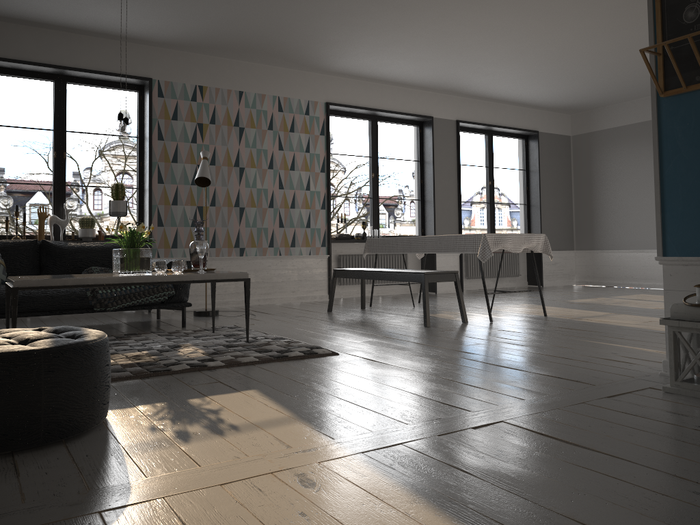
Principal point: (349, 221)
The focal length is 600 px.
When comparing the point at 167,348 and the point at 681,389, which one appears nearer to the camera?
the point at 681,389

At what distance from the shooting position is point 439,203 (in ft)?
29.6

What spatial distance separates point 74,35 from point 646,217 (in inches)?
331

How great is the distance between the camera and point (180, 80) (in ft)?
23.1

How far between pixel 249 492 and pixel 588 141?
32.9ft

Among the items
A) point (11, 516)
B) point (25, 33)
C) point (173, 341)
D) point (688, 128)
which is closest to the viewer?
point (11, 516)

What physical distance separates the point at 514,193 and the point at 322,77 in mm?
48433

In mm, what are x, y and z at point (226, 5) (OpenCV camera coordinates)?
(-1174, -2056, 5755)

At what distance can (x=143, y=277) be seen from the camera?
3836 millimetres

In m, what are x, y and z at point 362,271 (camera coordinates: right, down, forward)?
(0.12, 0.50, 5.95)

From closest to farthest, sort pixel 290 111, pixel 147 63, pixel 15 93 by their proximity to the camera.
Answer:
pixel 147 63 < pixel 290 111 < pixel 15 93

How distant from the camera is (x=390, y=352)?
3.84 meters

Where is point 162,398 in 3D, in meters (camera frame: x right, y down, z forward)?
(-0.84, 0.79, 2.69)

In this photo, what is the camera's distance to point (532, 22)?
632 centimetres

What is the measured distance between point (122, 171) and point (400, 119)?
3095 cm

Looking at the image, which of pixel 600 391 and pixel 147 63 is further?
pixel 147 63

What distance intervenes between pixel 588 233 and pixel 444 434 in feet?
29.8

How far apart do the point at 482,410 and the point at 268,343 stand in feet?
6.50

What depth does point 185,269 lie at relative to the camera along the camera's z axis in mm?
4465

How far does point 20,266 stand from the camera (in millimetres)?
5071

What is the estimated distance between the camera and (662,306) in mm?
6517

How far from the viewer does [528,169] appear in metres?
10.3

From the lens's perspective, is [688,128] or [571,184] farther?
[571,184]
